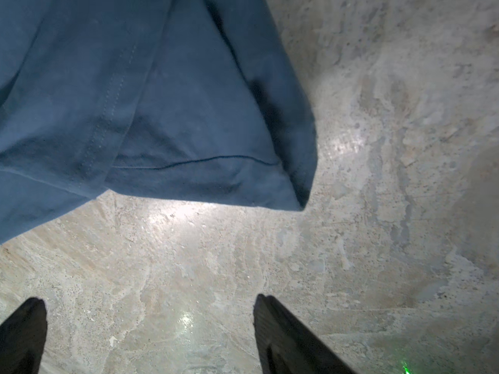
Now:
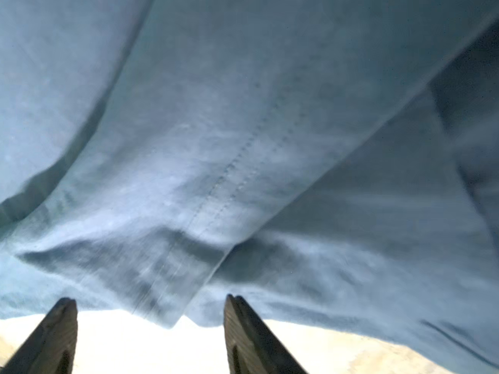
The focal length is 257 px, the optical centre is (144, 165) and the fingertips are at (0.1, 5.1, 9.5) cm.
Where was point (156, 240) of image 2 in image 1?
[85, 127]
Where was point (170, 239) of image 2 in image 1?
[95, 123]
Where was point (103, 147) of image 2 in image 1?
[44, 39]
